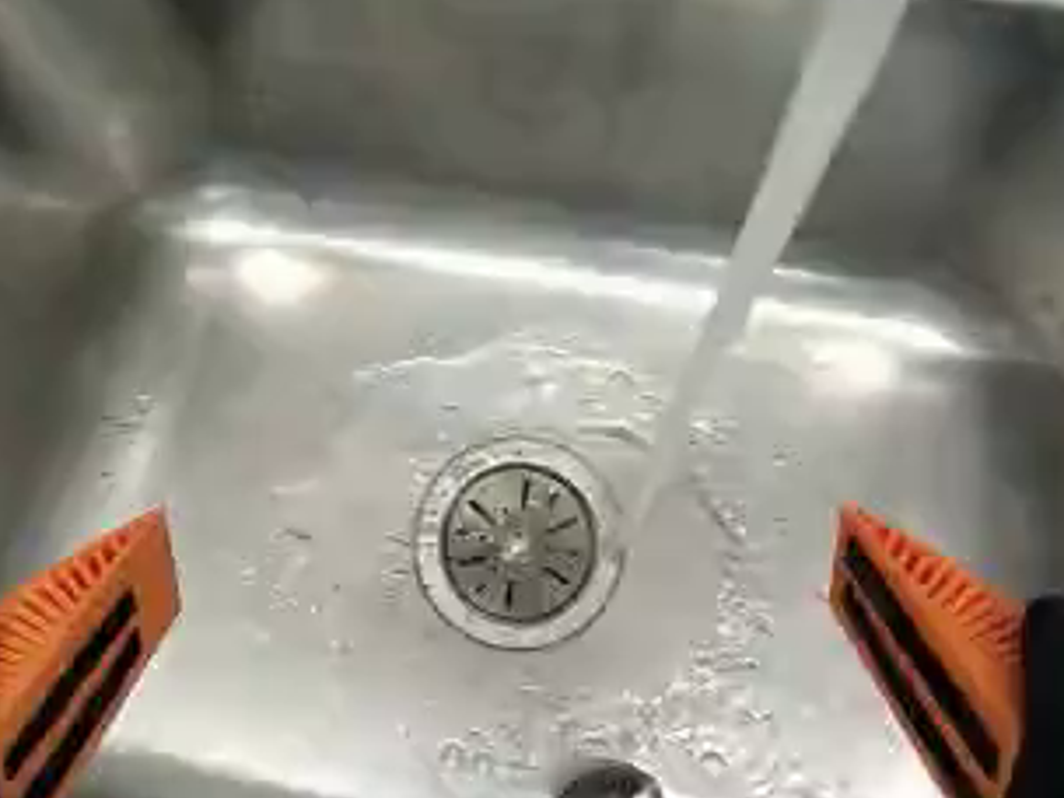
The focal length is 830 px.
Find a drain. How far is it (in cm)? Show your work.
Location: (516, 516)
Edge pixels: (518, 439), (518, 645)
Apparent size = 645 − 439 = 206 px
Real size ≈ 10.7 cm
Distance from the camera = focal length × real size ÷ apparent size = 830 × 10.7 ÷ 206 = 43.1 cm
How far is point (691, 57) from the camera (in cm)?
35.6
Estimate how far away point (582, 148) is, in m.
0.41
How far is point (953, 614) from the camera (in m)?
0.14
